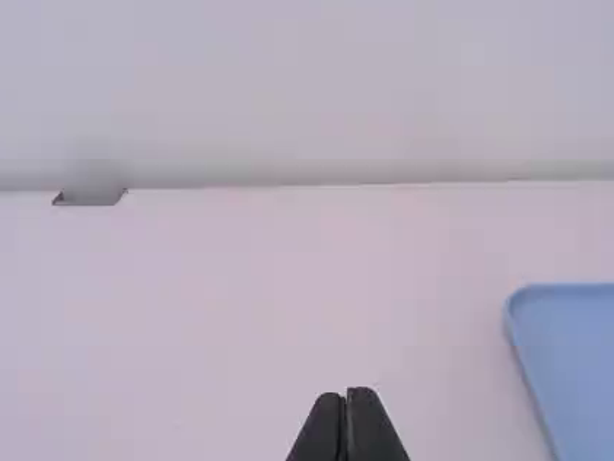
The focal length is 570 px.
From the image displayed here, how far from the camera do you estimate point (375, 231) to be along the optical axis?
49.6 cm

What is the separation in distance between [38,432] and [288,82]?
14.11 inches

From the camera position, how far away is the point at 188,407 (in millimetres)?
347

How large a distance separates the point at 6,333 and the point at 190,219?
174mm

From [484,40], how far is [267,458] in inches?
15.92

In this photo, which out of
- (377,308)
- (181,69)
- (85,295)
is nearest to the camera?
(377,308)

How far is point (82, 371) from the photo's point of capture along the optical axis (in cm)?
37.5

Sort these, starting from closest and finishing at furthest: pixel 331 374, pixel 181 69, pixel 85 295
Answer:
1. pixel 331 374
2. pixel 85 295
3. pixel 181 69

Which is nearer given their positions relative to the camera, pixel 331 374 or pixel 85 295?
pixel 331 374

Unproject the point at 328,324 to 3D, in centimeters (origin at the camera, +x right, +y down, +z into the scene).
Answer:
(1.6, 6.5, 40.0)

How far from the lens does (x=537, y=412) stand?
32.7 centimetres

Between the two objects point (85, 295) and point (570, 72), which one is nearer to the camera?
point (85, 295)

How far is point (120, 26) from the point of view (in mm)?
530

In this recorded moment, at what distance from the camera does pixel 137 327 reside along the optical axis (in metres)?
0.407

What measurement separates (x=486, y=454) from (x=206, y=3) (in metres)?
0.428

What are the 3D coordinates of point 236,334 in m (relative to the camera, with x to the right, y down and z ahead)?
(-0.047, 0.071, 0.396)

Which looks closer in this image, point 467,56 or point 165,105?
point 467,56

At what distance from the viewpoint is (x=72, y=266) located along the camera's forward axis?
1.550 feet

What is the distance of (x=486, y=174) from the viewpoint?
0.587 metres

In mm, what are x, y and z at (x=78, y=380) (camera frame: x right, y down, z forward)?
(-142, 93, 369)

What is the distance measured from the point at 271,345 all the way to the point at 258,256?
0.342 ft

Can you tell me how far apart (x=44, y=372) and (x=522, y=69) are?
46.9 centimetres

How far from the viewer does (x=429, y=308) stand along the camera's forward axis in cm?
40.9
